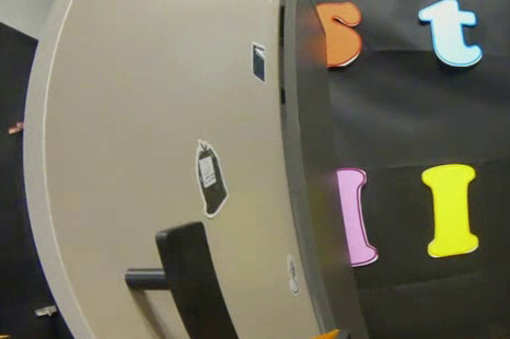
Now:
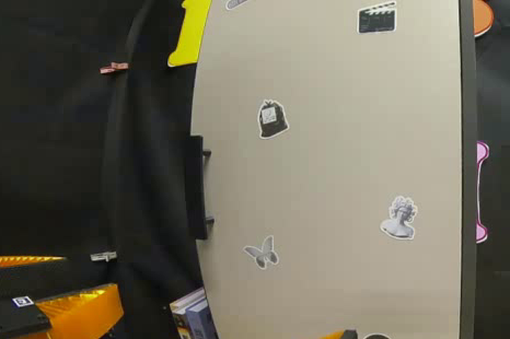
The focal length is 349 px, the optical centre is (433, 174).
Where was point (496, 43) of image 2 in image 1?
[366, 68]
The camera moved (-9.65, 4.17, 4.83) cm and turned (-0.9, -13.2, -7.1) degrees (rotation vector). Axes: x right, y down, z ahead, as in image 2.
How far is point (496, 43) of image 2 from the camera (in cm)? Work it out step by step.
Match in image 1: (366, 68)
Lens distortion: too large to triangulate
Estimated depth ≈ 81.5 cm
